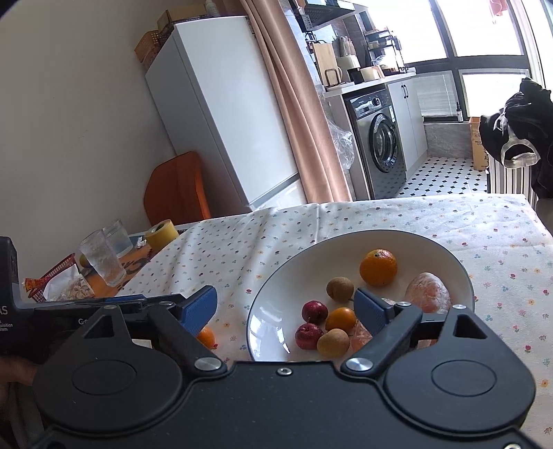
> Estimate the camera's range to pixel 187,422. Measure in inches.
Approximately 1.4 inches.
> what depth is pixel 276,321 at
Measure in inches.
Pixel 276,321 sits about 9.6 inches away.
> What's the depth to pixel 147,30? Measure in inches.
Its depth is about 40.6 inches.
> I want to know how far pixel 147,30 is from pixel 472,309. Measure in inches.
The distance is about 70.8 inches.
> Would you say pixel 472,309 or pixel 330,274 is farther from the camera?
The more distant is pixel 330,274.
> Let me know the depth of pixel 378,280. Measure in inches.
Depth: 9.7 inches.
